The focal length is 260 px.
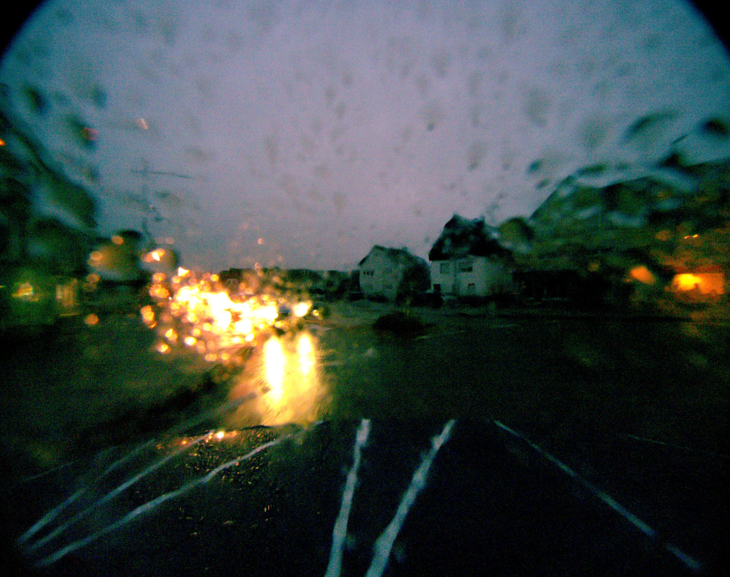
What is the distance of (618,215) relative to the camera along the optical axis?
22633 millimetres

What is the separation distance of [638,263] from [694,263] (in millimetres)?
2792

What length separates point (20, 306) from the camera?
41.7 feet

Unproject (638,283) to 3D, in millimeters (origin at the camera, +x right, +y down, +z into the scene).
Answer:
(23058, -683, 21732)

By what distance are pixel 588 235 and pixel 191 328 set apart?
107ft

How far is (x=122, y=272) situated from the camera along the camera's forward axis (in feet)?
128

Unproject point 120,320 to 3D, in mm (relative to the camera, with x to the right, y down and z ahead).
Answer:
(-15004, 1766, 15674)

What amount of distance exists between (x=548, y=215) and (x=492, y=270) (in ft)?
31.6

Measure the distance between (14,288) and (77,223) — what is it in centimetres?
1087

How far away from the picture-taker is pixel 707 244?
19.0 meters

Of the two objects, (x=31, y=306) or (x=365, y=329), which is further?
(x=31, y=306)

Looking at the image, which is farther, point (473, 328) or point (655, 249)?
point (655, 249)

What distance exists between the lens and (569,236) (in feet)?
83.3

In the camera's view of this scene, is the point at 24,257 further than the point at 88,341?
Yes

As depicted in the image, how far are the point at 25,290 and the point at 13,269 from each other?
1653mm

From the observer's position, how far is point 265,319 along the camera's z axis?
34.8ft

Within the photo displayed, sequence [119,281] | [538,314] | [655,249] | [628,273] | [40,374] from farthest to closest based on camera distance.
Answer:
[119,281], [628,273], [655,249], [538,314], [40,374]

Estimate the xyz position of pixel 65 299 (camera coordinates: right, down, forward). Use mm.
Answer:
(-23252, 662, 19830)

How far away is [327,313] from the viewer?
49.6 ft

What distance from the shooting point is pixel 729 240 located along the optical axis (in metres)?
18.2

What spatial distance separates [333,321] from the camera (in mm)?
14053

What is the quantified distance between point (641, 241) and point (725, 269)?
486 centimetres

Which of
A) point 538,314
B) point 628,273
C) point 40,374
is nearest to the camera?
point 40,374
